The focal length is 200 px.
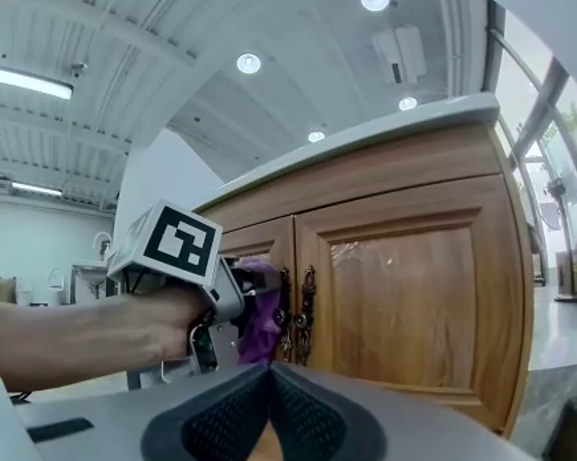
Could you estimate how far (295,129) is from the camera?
6.025 meters

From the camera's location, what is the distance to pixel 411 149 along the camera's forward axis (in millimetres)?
233

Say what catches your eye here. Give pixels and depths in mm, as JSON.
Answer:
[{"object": "cloth", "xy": [263, 309], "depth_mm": 248}, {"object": "cabinet", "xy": [410, 298], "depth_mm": 203}]

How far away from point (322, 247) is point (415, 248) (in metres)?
0.117

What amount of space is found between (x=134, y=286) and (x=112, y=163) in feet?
14.850

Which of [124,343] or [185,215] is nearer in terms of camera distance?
[124,343]

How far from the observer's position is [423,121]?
21.4 cm

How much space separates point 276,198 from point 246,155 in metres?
7.212

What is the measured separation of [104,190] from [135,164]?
2.068 metres

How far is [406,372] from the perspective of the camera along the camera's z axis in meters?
0.179

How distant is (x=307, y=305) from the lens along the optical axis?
25.8 cm

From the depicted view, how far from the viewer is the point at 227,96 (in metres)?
4.539

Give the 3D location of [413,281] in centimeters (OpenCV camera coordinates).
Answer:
(14.4, 5.4, 20.6)

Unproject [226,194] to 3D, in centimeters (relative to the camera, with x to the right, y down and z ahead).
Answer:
(-12.4, -7.6, 39.3)

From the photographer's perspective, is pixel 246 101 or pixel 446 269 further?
pixel 246 101

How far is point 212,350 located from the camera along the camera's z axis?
151 mm

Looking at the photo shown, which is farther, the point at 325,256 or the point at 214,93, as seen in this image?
the point at 214,93

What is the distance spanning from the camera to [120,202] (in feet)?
7.429
